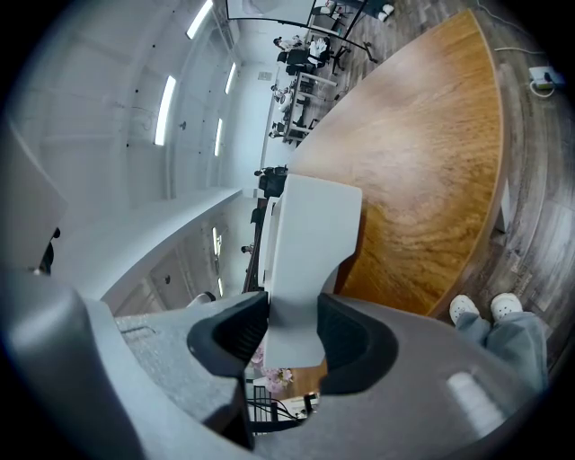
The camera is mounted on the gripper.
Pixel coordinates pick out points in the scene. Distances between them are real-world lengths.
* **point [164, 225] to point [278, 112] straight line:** 19.3 ft.
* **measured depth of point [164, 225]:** 6.3 ft.
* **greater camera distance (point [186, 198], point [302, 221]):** Point [186, 198].
